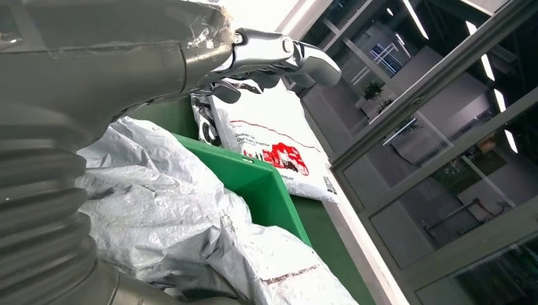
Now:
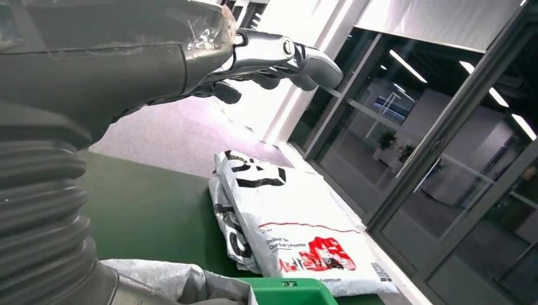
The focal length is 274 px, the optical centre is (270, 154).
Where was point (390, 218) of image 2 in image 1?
[355, 163]
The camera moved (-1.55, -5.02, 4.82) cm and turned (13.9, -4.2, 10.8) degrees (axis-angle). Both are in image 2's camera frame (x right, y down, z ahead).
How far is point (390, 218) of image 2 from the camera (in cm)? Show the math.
In image 1: (355, 163)
Lens distortion: small
Without the rotation = (355, 163) rotated by (-13.9, 4.2, -10.8) degrees = (387, 213)
Shift in y = 213 - 218 = -5 px, too small to triangulate
Estimated depth ~ 268.3 cm
